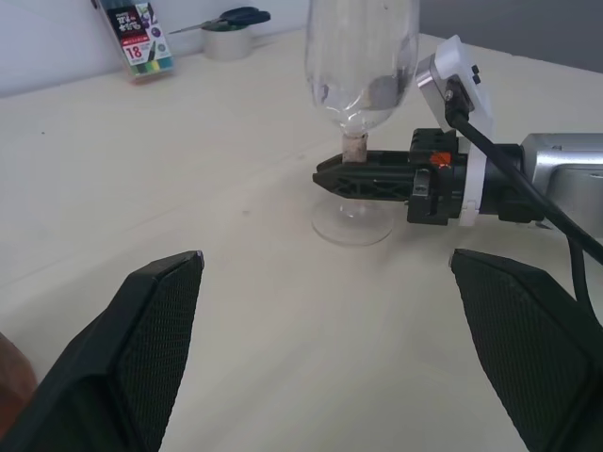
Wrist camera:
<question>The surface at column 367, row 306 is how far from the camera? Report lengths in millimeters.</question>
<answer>In this image, the depth of the surface at column 367, row 306 is roughly 247 millimeters.</answer>
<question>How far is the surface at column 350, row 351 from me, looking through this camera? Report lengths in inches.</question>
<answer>The distance between the lens and the surface at column 350, row 351 is 8.7 inches.</answer>
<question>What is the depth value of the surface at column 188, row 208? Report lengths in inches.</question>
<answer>The surface at column 188, row 208 lies at roughly 12.7 inches from the camera.</answer>
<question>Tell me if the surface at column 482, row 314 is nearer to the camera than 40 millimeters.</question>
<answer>no</answer>
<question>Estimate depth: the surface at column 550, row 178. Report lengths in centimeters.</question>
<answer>Looking through the camera, the surface at column 550, row 178 is about 20.4 centimeters away.</answer>
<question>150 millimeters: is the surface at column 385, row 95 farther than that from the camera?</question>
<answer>yes</answer>
